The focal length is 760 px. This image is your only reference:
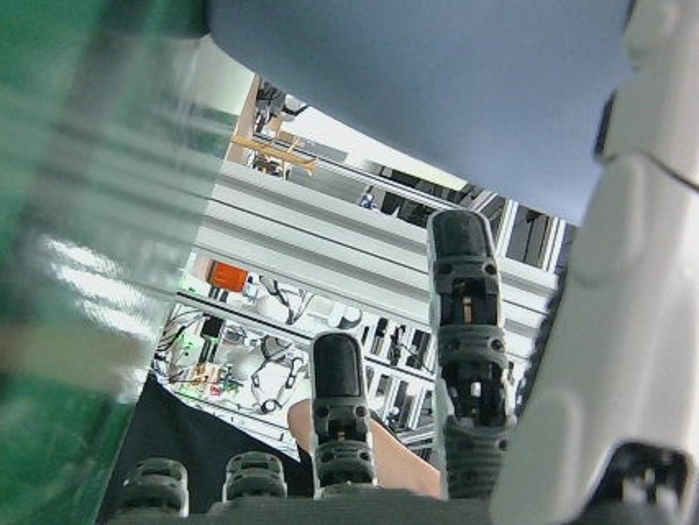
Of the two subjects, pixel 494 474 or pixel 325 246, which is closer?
pixel 494 474

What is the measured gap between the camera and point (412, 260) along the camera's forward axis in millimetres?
512

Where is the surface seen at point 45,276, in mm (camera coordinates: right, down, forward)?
(-49, 2, 120)

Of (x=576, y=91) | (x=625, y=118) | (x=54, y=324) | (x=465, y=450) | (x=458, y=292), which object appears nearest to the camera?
(x=625, y=118)

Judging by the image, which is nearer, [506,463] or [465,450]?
[506,463]

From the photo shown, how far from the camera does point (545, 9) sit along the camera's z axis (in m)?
0.162

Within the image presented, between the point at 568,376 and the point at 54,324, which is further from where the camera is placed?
the point at 54,324

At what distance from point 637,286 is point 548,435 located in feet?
0.061

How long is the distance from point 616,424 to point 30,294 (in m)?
0.085

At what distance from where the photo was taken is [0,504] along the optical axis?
12.2cm

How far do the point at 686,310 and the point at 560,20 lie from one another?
0.097 m

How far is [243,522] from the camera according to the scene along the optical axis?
107mm

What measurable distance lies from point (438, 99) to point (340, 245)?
330 millimetres

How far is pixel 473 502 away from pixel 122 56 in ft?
0.293

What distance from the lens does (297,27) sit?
181 mm

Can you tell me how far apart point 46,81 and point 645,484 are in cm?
8.4

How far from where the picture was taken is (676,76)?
0.100 meters

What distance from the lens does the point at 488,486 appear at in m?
0.180

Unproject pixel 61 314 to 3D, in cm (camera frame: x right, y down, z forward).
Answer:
(-5.2, 0.9, 13.5)

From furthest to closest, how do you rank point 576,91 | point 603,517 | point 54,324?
point 576,91, point 54,324, point 603,517

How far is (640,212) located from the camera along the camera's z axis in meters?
0.088

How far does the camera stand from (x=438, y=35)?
16.8 centimetres

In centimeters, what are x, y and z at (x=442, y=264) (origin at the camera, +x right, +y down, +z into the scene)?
(2.7, 0.1, 22.8)
